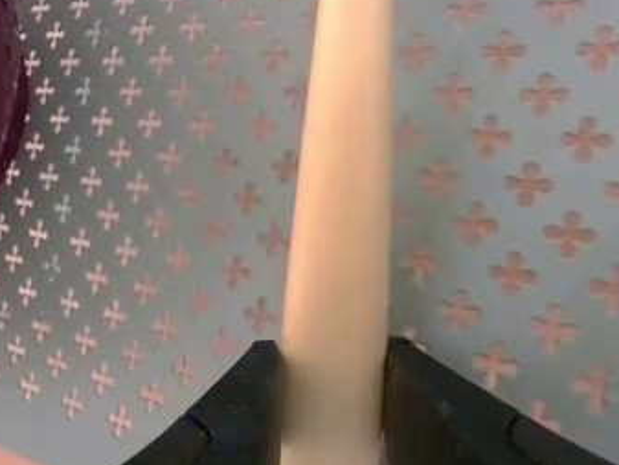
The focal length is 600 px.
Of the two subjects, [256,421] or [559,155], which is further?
[559,155]

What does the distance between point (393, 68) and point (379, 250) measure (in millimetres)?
40

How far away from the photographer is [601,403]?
9.6 cm

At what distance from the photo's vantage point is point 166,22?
147mm

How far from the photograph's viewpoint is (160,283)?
5.41 inches

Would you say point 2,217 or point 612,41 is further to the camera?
point 2,217

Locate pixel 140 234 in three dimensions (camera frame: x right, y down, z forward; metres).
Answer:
(-0.041, 0.001, 0.142)

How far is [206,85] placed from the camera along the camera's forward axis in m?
0.139

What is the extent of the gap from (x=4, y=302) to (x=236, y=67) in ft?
0.305

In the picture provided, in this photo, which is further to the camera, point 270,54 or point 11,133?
point 11,133

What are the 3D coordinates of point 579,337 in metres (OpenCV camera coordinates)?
(0.044, 0.017, 0.099)

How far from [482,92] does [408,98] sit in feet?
0.045

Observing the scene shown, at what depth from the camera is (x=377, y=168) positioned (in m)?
0.104

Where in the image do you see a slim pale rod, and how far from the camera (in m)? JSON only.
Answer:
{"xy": [335, 260], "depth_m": 0.101}

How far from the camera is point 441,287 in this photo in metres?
0.110

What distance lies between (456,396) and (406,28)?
0.241ft

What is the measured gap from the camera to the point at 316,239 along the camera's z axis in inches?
3.99

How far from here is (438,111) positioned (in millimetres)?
114
